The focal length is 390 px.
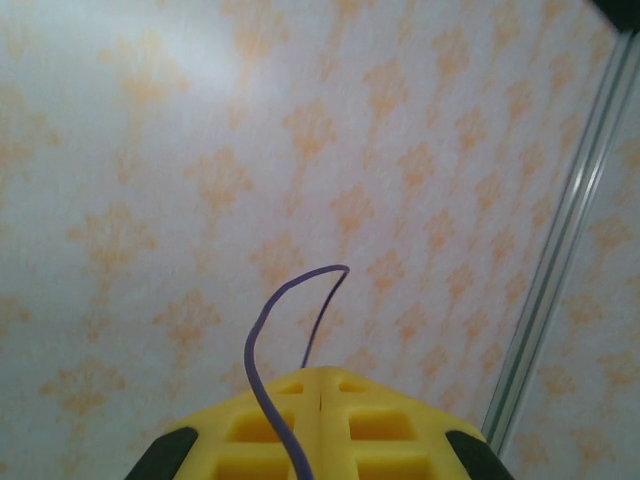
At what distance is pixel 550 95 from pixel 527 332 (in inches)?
14.49

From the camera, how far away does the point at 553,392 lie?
62.0cm

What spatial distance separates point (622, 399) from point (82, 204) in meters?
0.702

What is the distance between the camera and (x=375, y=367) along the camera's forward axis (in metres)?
0.488

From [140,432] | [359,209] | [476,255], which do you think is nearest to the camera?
[140,432]

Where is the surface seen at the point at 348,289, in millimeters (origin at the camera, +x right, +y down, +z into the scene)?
(36, 53, 431)

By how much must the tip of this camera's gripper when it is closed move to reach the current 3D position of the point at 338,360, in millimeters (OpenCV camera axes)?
(26, 102, 357)

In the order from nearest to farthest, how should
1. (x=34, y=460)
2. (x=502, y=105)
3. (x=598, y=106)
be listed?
(x=34, y=460)
(x=502, y=105)
(x=598, y=106)

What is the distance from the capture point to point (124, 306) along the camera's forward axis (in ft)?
1.012

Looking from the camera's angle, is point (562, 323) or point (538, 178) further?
point (562, 323)

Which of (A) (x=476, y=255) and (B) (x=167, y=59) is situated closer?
(B) (x=167, y=59)

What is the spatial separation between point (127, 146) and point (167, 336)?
15.8cm

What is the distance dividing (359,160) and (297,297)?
15.1 centimetres

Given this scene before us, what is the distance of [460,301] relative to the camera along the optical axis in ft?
1.796

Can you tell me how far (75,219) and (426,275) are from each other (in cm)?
38.4

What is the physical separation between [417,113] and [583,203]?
1.213 ft

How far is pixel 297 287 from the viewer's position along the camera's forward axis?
1.290ft

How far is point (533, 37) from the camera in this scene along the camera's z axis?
484 millimetres

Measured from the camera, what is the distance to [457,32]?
41.7 cm

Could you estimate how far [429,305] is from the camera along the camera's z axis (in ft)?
1.683

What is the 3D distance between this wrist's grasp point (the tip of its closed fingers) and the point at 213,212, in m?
0.256

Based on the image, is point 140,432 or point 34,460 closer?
point 34,460

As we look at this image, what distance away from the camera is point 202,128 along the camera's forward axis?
306 mm

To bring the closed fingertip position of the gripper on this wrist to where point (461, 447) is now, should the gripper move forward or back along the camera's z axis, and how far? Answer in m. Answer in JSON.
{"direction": "back", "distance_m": 0.035}

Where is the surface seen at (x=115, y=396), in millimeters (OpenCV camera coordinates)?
(-165, 128, 322)

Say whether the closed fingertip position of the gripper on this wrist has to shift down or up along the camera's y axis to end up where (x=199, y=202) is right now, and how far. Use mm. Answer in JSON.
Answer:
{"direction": "up", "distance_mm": 66}

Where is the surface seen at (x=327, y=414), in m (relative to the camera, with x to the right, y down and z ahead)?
(0.002, 0.030, 0.069)
